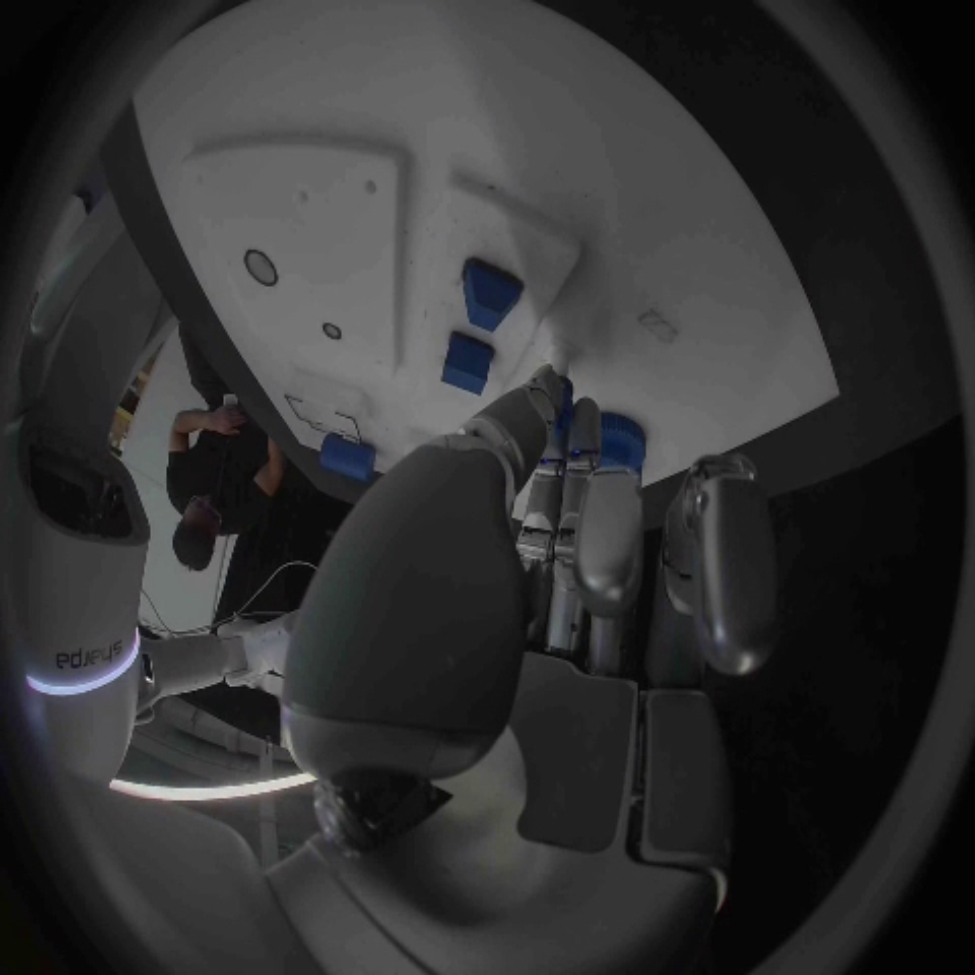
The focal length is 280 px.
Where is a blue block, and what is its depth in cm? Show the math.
Position in the image: (488, 293)
Endpoints: (471, 321), (498, 268)
Size in the image = √((498 - 471)² + (321 - 268)²) = 59 px
True size ≈ 2.1 cm
Depth = focal length · true size / size in the image = 280 · 2.1 / 59 = 10.0 cm
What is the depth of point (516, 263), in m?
0.091
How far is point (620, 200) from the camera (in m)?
0.069
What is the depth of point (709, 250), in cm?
6.9
